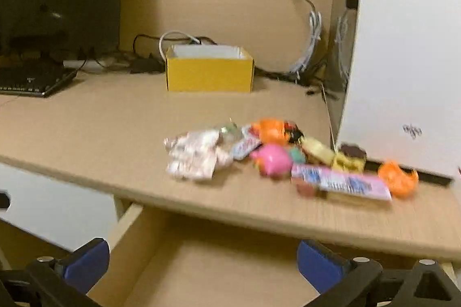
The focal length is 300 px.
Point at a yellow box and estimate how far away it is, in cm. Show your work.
Position in the image: (209, 75)
Edge pixels: (166, 67), (254, 68)
Apparent size = sqrt((254 - 166)**2 + (68 - 67)**2) = 88 px
Real size ~ 19.2 cm
Distance from the camera = focal length * real size / apparent size = 300 * 19.2 / 88 = 65.5 cm
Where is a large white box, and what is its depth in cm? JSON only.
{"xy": [421, 38], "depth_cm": 26.0}
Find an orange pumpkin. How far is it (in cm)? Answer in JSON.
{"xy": [274, 131], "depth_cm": 39.5}
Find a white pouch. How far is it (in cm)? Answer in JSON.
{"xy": [195, 156], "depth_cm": 35.5}
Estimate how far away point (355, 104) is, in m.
0.34
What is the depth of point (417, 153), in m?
0.34
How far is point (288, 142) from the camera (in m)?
0.39
